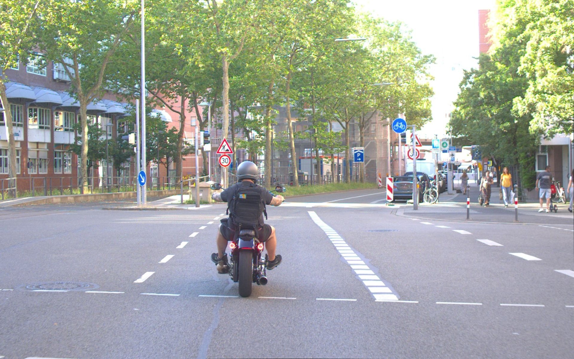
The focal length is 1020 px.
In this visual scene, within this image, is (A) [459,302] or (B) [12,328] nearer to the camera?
(B) [12,328]

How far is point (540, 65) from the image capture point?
3829 cm

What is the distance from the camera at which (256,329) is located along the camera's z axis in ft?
32.0

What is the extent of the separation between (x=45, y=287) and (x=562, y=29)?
30534 millimetres

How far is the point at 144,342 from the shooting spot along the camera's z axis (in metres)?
9.05

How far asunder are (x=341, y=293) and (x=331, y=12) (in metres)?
41.1

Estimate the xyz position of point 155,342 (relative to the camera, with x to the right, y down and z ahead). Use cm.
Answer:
(-114, 146, 903)

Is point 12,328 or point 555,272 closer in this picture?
point 12,328

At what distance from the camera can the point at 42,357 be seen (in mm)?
8302

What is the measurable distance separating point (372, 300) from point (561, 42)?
1083 inches

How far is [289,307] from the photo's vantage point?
11.2m

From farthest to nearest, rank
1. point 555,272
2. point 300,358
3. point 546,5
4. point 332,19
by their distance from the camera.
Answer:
1. point 332,19
2. point 546,5
3. point 555,272
4. point 300,358

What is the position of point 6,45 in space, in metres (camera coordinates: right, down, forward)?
(-13.23, -6.13, 48.69)

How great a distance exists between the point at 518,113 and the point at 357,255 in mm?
24093

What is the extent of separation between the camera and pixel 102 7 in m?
53.0

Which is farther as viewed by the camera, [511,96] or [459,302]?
[511,96]

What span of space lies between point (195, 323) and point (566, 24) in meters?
32.3

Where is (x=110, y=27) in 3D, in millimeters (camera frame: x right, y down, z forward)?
(-10556, -8869, 61791)

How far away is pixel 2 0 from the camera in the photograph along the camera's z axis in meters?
52.1

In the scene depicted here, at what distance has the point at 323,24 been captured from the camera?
57.0m

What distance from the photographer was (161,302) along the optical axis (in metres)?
11.6

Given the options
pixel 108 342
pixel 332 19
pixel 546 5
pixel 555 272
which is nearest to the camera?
pixel 108 342

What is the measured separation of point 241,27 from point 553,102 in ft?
50.1
